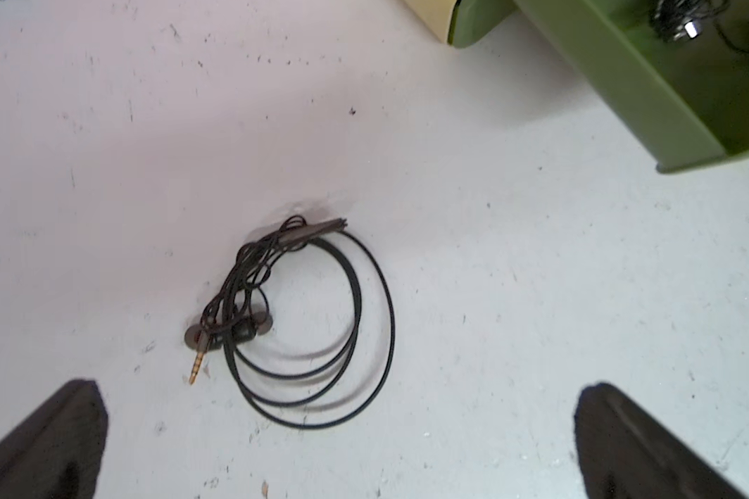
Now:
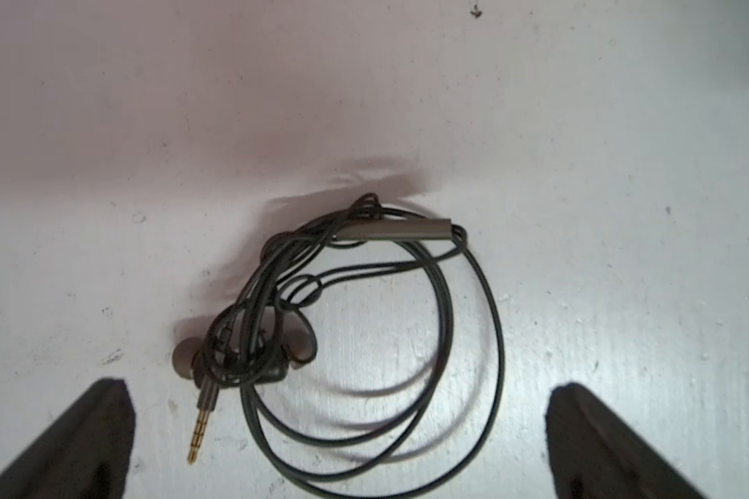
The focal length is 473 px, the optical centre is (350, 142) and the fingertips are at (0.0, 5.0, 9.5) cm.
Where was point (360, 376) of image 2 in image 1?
[306, 344]
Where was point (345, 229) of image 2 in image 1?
[283, 236]
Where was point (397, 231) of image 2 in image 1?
[313, 232]
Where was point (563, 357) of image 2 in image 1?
[439, 313]
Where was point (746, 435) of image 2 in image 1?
[590, 360]
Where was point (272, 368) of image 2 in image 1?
[244, 330]
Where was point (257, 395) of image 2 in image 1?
[236, 348]
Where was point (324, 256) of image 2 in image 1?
[274, 257]
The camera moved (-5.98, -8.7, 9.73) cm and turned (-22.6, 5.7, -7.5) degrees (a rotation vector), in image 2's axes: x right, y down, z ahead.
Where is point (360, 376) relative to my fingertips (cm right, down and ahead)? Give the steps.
Same point in image 1: (306, 344)
Lens distortion: small
Without the rotation = (306, 344) rotated by (22.6, -5.7, 7.5) degrees = (250, 138)
Parallax in y = 138 - 376 = -238 px
Pixels from centre = 138 - 142 = -4 px
Depth = (focal length · move down - pixels from centre · move ahead) / parallax = (473 · (-8.7) - (-4) · 9.73) / (-238) = (-4115.1 - (-38.92)) / (-238) = -4076.18 / (-238) = 17.1 cm
Right of the camera ≈ 0.4 cm
Down from the camera ≈ 7.9 cm
Offset = (right, down, depth) - fingertips = (0.4, 7.9, 17.1) - (0.0, 5.0, 9.5) = (0.4, 2.9, 7.6) cm
Would the fingertips close on that exact spot? no
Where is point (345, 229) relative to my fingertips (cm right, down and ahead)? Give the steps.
Same point in image 1: (283, 236)
Lens distortion: small
Without the rotation = (283, 236) rotated by (22.6, -5.7, 7.5) degrees = (234, 34)
Parallax in y = 34 - 229 = -195 px
Pixels from centre = 34 - 142 = -108 px
Depth = (focal length · move down - pixels from centre · move ahead) / parallax = (473 · (-8.7) - (-108) · 9.73) / (-195) = (-4115.1 - (-1050.84)) / (-195) = -3064.26 / (-195) = 15.7 cm
Right of the camera ≈ -0.2 cm
Down from the camera ≈ 2.7 cm
Offset = (right, down, depth) - fingertips = (-0.2, 2.7, 15.7) - (0.0, 5.0, 9.5) = (-0.2, -2.3, 6.2) cm
Would the fingertips close on that exact spot? no
